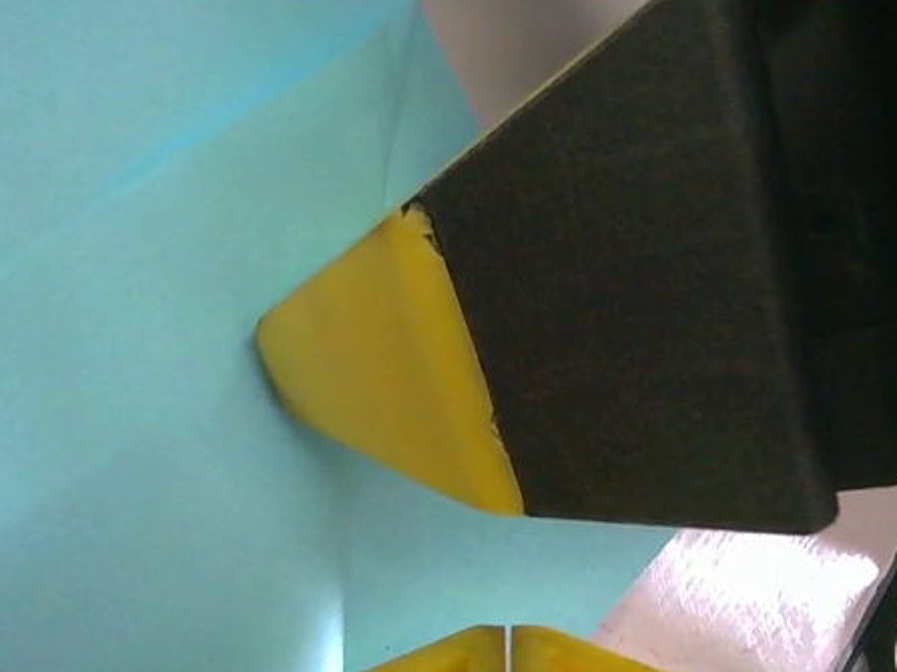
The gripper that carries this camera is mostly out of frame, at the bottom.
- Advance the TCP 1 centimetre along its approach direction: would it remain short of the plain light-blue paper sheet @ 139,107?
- Yes.
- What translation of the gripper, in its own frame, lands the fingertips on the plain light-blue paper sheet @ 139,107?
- Left: 1.7 inches / up: 2.4 inches / forward: 1.1 inches.
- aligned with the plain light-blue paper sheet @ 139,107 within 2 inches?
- No.
